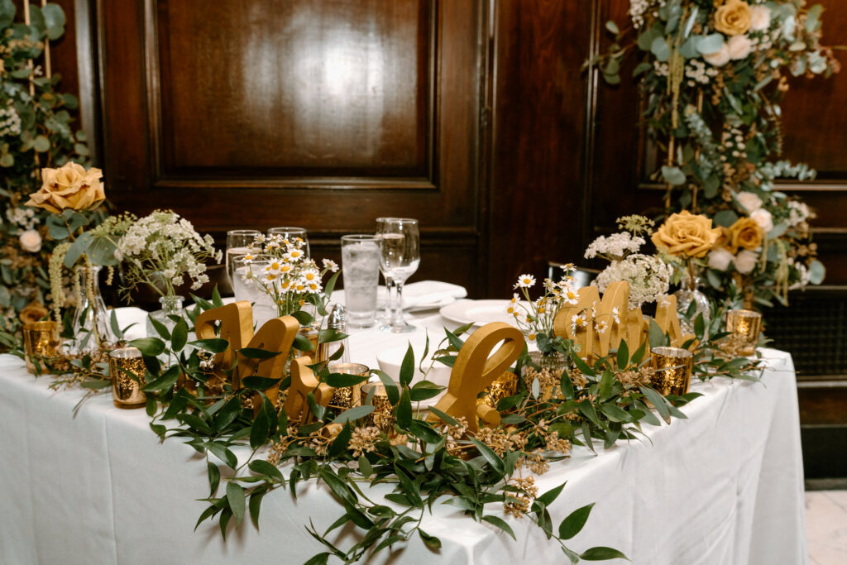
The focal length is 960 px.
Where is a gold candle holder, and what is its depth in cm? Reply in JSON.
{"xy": [124, 380], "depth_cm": 117.4}
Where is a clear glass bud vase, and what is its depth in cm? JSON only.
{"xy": [90, 315], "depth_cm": 136.2}
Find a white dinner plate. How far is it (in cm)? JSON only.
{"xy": [478, 312], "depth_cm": 166.5}
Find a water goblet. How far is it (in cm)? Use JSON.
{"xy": [399, 263], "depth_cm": 155.7}
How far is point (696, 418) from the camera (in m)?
1.239
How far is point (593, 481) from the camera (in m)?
1.065
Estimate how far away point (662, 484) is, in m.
1.196
